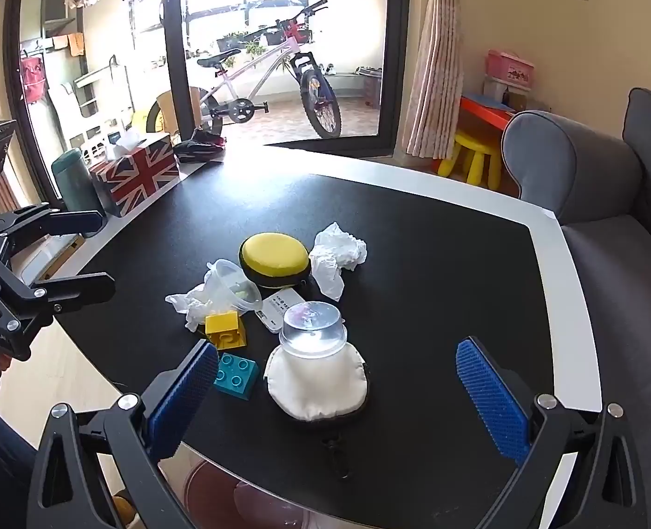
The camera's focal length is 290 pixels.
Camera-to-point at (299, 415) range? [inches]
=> 7.6 inches
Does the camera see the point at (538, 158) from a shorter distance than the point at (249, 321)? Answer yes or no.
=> no
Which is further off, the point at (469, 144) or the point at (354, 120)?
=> the point at (354, 120)
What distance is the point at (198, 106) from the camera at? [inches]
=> 49.5 inches
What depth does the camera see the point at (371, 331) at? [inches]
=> 10.5 inches
